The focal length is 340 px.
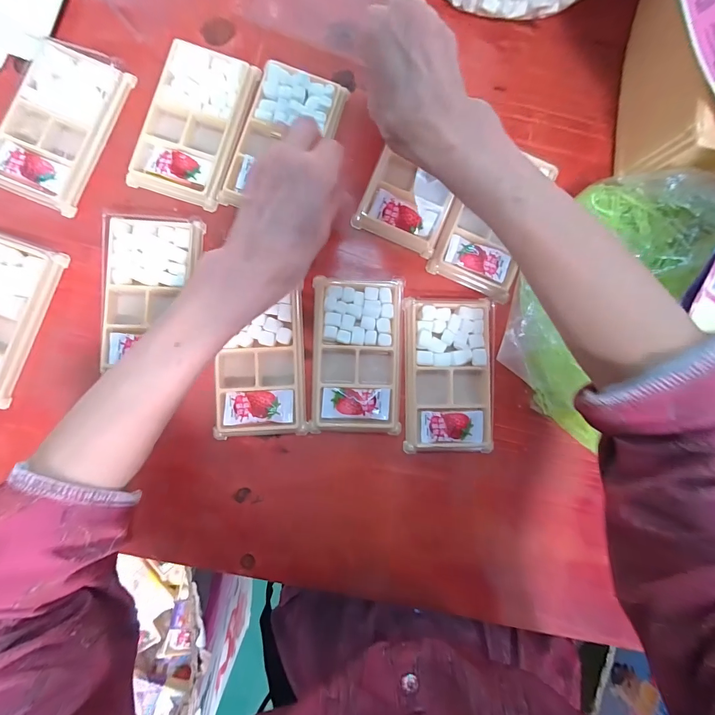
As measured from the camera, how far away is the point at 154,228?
292 mm

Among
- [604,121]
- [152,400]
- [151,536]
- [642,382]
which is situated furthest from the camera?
[604,121]

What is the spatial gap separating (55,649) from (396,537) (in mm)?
224

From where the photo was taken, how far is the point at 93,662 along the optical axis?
0.585ft

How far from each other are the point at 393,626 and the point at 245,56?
1.776 ft

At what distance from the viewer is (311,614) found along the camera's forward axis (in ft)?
1.184

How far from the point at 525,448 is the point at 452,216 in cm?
21.9

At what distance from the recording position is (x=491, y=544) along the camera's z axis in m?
0.310

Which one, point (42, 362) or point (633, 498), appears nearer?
point (633, 498)

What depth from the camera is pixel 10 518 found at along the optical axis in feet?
0.546

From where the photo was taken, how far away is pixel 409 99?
20.9 centimetres

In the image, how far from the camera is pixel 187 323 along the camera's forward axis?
0.202 m

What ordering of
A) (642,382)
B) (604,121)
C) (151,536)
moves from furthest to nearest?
1. (604,121)
2. (151,536)
3. (642,382)

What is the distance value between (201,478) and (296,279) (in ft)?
0.637

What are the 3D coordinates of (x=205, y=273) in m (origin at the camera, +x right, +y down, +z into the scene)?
(-0.092, -0.050, 0.207)

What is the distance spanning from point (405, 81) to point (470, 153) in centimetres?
6.1

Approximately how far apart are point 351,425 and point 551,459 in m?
0.180

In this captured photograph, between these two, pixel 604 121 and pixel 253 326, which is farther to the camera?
pixel 604 121

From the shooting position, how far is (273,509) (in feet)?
0.978

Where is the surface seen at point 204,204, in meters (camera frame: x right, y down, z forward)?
(-0.135, -0.135, 0.304)

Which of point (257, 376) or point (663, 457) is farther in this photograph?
point (257, 376)

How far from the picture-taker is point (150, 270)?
0.295 meters

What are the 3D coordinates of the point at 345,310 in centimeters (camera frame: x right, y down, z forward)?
(-1.1, -4.1, 30.3)
